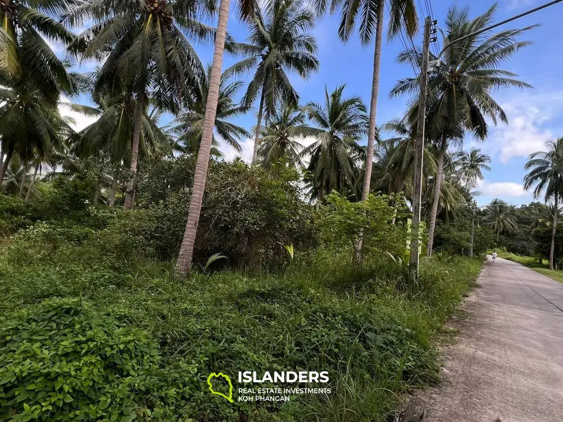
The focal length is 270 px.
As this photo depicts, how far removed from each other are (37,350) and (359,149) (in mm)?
20022

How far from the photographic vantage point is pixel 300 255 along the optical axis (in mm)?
7209

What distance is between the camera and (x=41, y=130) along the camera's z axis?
41.8ft

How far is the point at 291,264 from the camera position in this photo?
682cm

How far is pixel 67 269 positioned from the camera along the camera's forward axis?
448 cm

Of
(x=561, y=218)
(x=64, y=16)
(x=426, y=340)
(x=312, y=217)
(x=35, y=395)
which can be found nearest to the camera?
(x=35, y=395)

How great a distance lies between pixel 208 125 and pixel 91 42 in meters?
7.09

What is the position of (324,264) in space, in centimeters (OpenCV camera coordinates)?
(107, 140, 687)

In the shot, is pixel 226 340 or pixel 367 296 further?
pixel 367 296

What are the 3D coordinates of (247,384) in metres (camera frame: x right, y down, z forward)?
(-0.34, 1.69, 2.52)

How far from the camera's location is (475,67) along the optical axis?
13.5 metres

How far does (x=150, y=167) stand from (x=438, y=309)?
9348mm

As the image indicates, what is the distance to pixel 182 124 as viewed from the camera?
71.3 ft

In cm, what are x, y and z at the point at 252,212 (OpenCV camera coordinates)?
(-74, 6, 662)

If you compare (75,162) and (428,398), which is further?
(75,162)

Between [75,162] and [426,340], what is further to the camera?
[75,162]

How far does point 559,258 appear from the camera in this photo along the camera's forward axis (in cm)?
2885

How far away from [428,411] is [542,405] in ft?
4.17

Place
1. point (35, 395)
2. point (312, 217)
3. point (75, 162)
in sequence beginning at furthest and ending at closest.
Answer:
point (75, 162), point (312, 217), point (35, 395)

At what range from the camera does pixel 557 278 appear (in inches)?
718

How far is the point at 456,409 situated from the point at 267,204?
5.22 metres

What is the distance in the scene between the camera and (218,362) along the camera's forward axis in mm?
2627

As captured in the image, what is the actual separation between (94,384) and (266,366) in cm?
153
